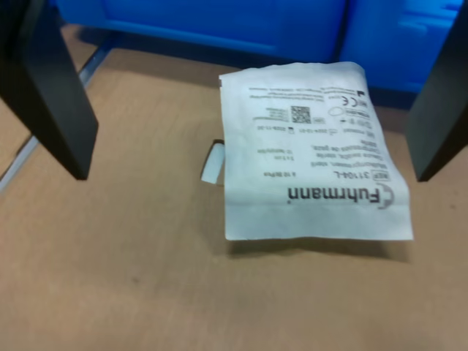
Planning a pinch grasp on the packet: how wide is it in centimetres?
=> 6.7 cm.
